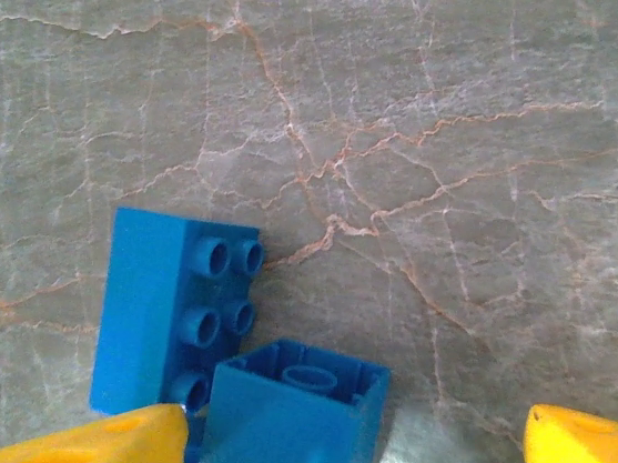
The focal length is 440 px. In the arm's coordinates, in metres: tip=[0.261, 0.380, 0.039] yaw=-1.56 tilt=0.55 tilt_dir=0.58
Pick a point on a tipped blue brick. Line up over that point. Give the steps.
Tipped blue brick: pixel (290, 445)
Where the gripper would land: (356, 426)
Gap right in the image ≈ -0.009 m
Gap up in the image ≈ 0.000 m
Image right, in the arm's axes = (cos(yaw), sin(yaw)) = (cos(-1.56), sin(-1.56)) = (0.011, -1.000)
Image up, in the arm's axes = (-sin(yaw), cos(yaw)) = (1.000, 0.011)
Move = gap right × image right + gap up × image up = -0.009 × (0.011, -1.000) + 0.000 × (1.000, 0.011) = (0.000, 0.009) m
Goal = tip + move = (0.261, 0.380) + (0.000, 0.009) = (0.261, 0.389) m
Length of the move = √(0.000² + 0.009²) = 0.009 m
Already lined up (within 0.02 m)? 0.009 < 0.02, so yes
